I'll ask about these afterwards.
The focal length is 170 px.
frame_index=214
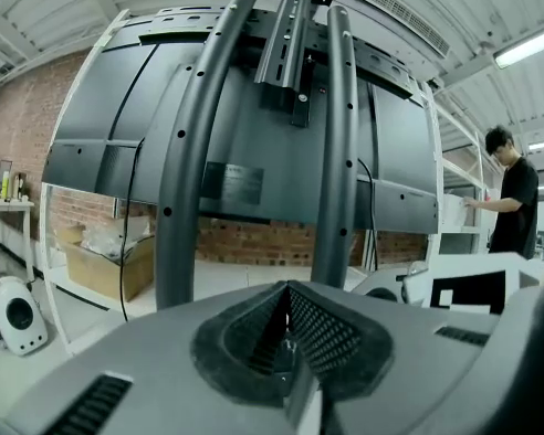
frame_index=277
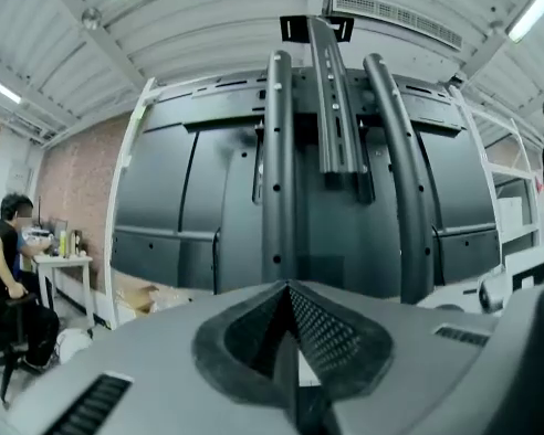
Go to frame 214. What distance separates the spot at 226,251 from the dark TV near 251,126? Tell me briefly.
I get 107.6 cm.
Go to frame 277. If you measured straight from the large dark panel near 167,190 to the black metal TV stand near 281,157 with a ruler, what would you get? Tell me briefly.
Around 33.2 cm.
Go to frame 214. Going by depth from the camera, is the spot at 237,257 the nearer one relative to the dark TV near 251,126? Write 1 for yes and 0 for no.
0
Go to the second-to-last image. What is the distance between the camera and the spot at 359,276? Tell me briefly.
Approximately 110.3 cm.
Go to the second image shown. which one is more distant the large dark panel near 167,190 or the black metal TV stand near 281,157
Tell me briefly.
The large dark panel is deeper.
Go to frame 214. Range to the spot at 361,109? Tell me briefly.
Depth: 33.2 cm.
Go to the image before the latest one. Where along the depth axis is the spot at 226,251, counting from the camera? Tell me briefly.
Its depth is about 121.6 cm.
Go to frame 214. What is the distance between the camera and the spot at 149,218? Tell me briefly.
Roughly 66.8 cm from the viewpoint.
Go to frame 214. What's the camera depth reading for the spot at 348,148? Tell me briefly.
About 19.7 cm from the camera.
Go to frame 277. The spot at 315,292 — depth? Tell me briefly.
Estimated at 9.8 cm.
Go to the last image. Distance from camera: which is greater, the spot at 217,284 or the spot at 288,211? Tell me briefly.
the spot at 217,284
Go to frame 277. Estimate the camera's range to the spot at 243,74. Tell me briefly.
It's 46.1 cm away.
